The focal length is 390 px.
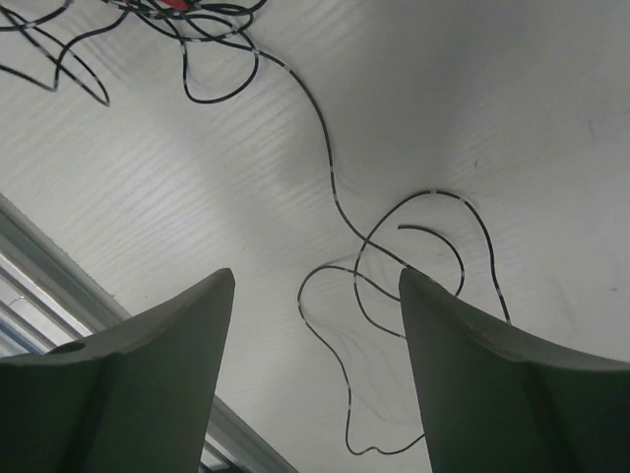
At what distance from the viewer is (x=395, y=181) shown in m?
0.177

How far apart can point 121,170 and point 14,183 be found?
0.217ft

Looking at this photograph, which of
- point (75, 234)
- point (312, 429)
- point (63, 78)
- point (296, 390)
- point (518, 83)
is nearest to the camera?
point (518, 83)

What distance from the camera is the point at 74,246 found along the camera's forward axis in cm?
22.2

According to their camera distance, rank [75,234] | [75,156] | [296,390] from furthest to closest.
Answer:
[296,390], [75,234], [75,156]

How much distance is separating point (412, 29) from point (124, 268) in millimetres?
197

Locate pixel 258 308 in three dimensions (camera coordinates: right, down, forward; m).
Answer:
(-0.037, 0.042, 0.231)

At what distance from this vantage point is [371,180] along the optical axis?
0.178m

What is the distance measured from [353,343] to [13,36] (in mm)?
226

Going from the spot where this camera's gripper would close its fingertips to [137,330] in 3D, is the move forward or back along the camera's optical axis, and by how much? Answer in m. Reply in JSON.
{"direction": "back", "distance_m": 0.060}

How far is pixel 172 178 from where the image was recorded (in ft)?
0.621

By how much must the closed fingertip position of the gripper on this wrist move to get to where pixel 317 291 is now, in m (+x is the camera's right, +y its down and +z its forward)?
(0.000, 0.012, 0.068)

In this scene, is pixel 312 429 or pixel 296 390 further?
pixel 312 429

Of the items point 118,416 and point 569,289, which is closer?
point 118,416

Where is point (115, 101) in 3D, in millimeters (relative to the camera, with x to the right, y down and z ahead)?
(-92, -62, 171)

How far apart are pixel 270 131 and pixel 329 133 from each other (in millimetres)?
26

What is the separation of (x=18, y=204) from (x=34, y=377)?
0.213 meters

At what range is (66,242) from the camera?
0.221 metres

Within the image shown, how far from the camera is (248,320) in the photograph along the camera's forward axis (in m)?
0.238

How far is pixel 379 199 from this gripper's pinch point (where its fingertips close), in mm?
57

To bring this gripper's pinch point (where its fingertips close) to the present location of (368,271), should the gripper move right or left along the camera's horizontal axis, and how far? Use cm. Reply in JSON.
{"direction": "right", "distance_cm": 2.7}

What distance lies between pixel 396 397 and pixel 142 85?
238 millimetres

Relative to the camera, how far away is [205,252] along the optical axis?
0.212 m

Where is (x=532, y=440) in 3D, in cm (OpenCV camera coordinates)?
(3.4, 3.3, 6.2)

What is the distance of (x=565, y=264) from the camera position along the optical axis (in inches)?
7.45

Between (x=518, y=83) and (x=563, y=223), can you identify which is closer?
(x=518, y=83)

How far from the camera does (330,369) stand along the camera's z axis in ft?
0.833
